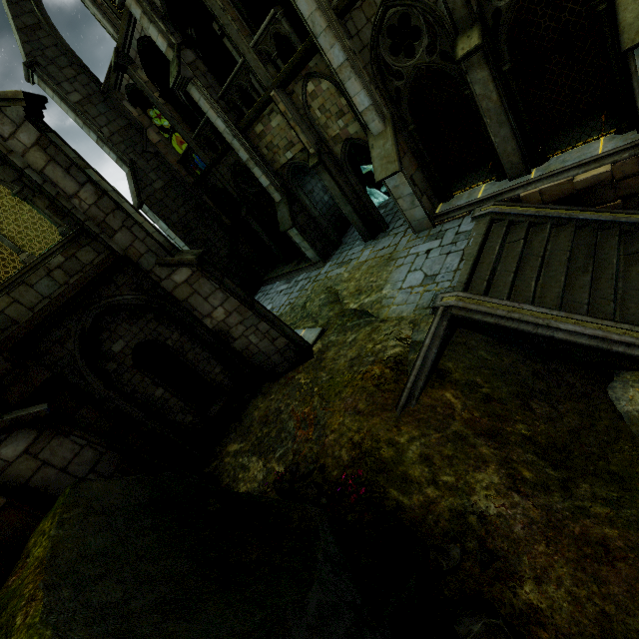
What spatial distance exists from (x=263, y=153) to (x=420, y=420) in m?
12.6

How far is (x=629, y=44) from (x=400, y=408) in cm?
798

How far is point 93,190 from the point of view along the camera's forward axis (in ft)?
22.8

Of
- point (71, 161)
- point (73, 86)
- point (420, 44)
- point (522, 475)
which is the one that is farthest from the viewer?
point (73, 86)

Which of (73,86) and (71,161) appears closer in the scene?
(71,161)

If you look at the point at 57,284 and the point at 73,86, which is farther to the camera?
the point at 73,86

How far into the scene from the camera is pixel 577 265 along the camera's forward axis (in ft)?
25.2

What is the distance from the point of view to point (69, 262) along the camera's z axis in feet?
23.6

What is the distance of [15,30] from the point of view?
13695 mm

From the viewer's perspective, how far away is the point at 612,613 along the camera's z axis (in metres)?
3.86

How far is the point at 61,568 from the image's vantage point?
10.7 feet

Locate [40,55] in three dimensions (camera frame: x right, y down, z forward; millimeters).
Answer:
(-12221, -11565, 13992)

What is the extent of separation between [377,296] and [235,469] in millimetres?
6455

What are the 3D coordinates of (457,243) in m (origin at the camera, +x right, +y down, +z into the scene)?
(4.13, -2.28, 9.53)

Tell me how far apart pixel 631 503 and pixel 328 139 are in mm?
12475

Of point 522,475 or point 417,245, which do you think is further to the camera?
point 417,245

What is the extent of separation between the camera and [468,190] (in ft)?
35.4

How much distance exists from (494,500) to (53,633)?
5394 millimetres

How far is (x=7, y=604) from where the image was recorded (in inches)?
121

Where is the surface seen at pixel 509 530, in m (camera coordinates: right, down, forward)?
(2.80, 3.10, 4.70)

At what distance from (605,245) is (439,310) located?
4.42 m

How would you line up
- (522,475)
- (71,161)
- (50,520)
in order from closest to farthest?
(50,520)
(522,475)
(71,161)

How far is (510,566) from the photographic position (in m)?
4.46
